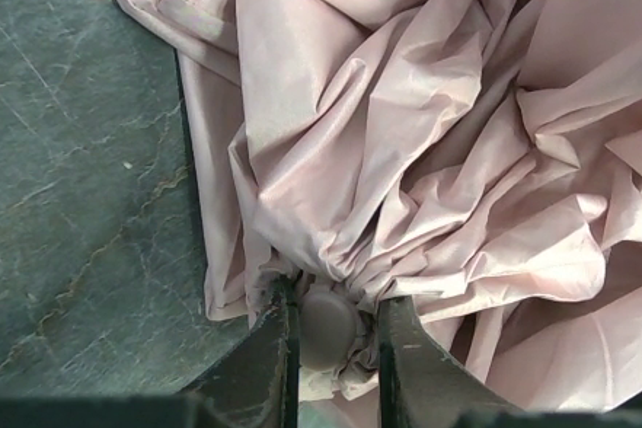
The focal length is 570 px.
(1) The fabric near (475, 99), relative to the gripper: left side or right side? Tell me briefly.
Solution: For alignment with the fabric near (475, 99), the direction of travel is right.
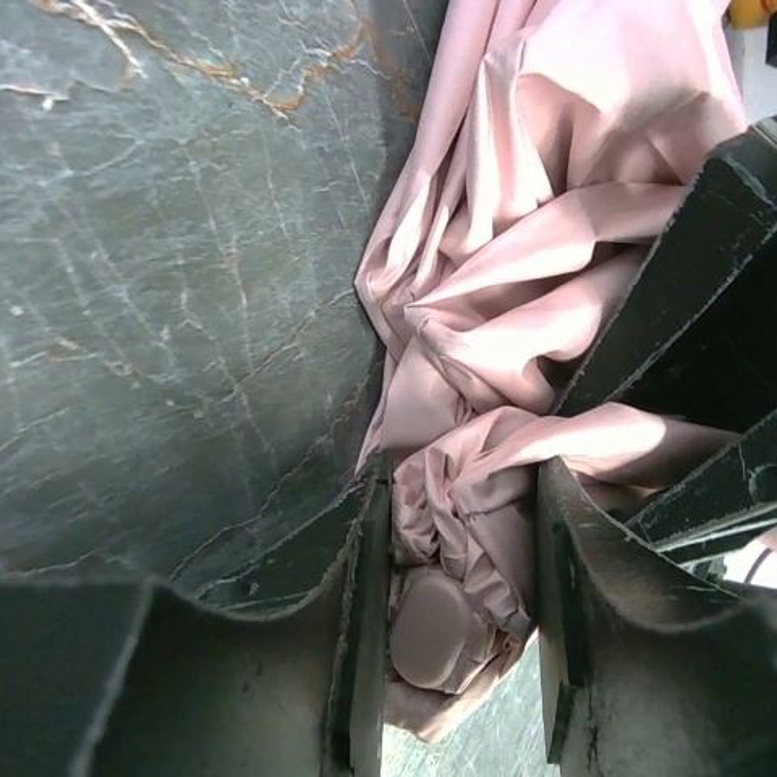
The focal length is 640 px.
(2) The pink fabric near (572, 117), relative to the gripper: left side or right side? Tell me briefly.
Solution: For alignment with the pink fabric near (572, 117), the direction of travel is right.
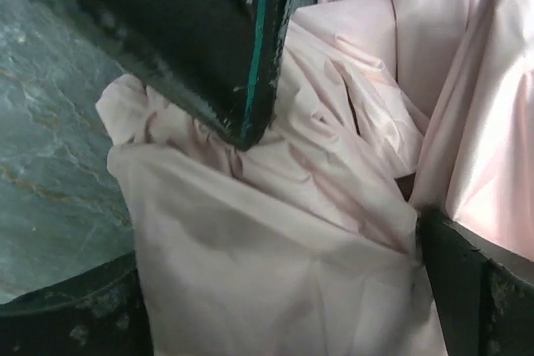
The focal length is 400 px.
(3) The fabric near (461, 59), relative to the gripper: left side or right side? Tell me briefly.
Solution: For alignment with the fabric near (461, 59), the direction of travel is right.
